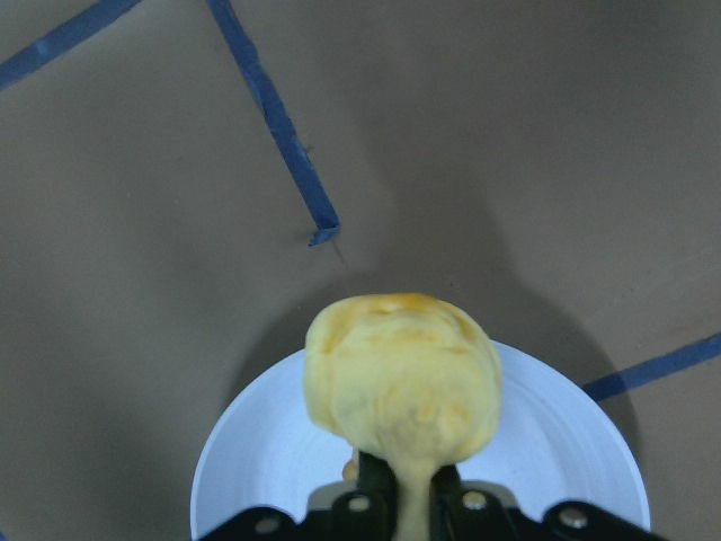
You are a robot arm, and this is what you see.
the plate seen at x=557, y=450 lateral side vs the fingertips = right
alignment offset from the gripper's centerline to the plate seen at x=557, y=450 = right by 75 mm, down by 29 mm
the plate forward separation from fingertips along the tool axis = 72 mm
